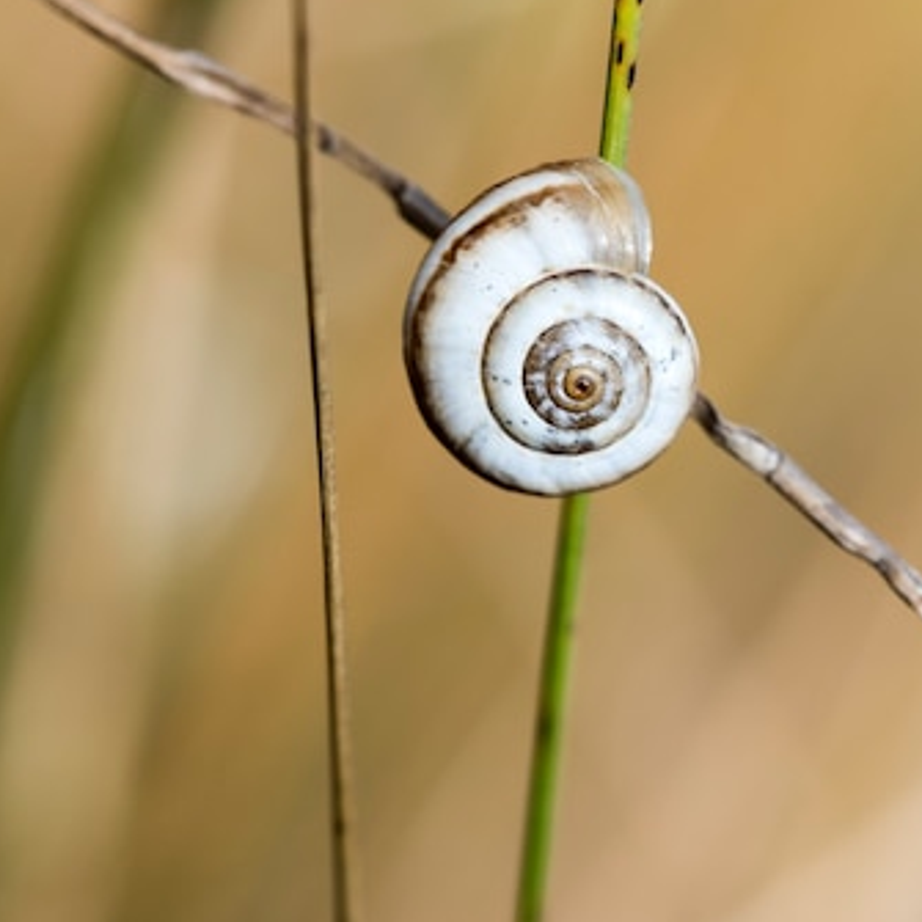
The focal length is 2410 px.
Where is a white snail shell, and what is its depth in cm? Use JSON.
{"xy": [549, 334], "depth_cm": 10.6}
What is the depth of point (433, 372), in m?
0.104
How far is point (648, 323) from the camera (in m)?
0.105
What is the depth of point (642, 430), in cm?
10.3
